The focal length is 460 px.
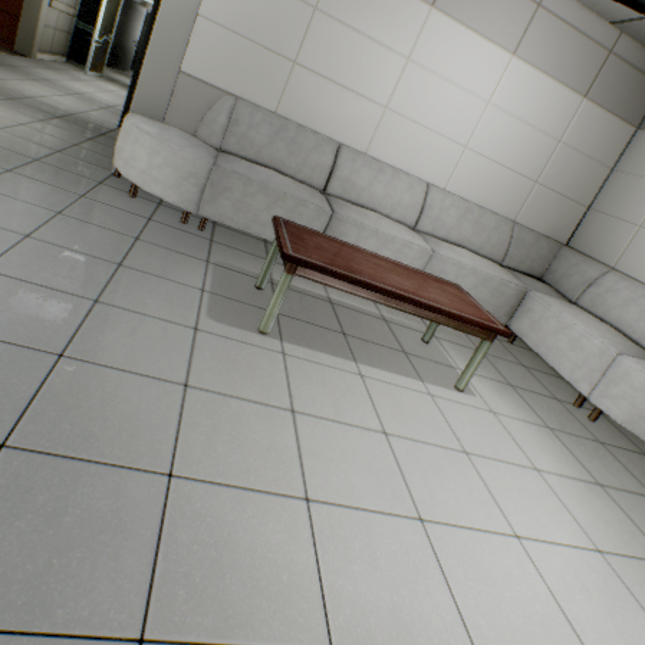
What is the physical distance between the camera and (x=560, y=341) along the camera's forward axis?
13.5 feet

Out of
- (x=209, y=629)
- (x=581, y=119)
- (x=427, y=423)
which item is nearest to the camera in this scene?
(x=209, y=629)

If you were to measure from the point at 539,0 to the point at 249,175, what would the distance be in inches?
134

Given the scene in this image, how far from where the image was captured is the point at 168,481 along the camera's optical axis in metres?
1.59

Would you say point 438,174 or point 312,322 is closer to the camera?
point 312,322

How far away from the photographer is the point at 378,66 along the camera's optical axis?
13.8 ft

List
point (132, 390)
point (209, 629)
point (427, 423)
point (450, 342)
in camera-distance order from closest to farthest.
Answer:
point (209, 629) → point (132, 390) → point (427, 423) → point (450, 342)

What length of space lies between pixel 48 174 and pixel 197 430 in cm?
285

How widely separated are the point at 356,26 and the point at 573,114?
8.49 ft

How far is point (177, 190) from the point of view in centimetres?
366

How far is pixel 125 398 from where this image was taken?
1831 millimetres

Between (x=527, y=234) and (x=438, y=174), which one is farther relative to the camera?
(x=527, y=234)

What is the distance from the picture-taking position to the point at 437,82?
14.3 feet

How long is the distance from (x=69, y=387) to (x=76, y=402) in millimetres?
89

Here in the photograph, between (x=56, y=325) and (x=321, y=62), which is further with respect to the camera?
(x=321, y=62)

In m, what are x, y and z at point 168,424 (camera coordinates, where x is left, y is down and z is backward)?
(0.58, 0.37, -1.81)

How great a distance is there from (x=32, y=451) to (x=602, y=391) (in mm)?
3795

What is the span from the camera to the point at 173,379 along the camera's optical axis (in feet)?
6.70

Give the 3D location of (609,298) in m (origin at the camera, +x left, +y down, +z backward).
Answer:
(-2.85, -0.26, -4.49)

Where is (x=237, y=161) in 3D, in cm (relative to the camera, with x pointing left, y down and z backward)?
(74, -141, -389)

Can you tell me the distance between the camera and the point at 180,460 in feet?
5.54

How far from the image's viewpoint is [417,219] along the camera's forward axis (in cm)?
476

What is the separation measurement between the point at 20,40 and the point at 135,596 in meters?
10.7
